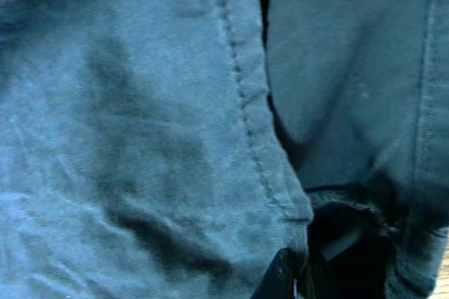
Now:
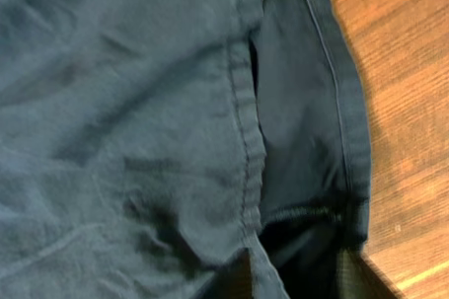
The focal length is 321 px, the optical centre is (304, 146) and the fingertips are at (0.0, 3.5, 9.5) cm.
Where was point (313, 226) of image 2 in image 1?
[356, 226]
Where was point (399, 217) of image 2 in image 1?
out of view
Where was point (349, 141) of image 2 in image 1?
[436, 101]
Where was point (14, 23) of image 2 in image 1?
out of view
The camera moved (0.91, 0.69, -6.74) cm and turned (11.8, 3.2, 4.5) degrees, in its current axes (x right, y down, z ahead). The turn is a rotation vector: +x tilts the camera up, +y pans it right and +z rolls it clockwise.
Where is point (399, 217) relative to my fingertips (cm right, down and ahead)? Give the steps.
In image 1: out of view, so can't triangulate
Estimated depth: about 16.2 cm
Right of the camera = (x - centre x) * depth / focal length = (399 - 304) * 16.2 / 321 = 4.8 cm
Down from the camera = (y - centre y) * depth / focal length = (217 - 146) * 16.2 / 321 = 3.6 cm
Offset = (right, down, depth) - fingertips = (4.8, 3.6, 16.2) - (0.0, 3.5, 9.5) = (4.8, 0.1, 6.7) cm
Is that point where the fingertips would close? no
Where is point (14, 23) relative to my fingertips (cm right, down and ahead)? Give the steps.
In image 1: out of view, so can't triangulate
Estimated depth: about 16.9 cm
Right of the camera: about -15.5 cm
Down from the camera: about -6.5 cm
Offset = (right, down, depth) - fingertips = (-15.5, -6.5, 16.9) - (0.0, 3.5, 9.5) = (-15.5, -10.0, 7.4) cm
Is that point where the fingertips would close? no
